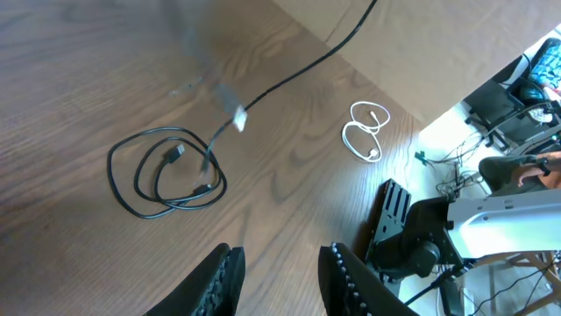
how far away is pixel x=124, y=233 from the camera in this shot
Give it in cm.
34.2
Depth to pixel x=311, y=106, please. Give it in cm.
65.9
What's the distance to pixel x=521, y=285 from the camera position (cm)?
205.1
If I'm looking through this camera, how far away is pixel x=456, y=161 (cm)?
271.5
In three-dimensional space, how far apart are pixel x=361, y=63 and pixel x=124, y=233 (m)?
0.770
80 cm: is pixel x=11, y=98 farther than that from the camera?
No.
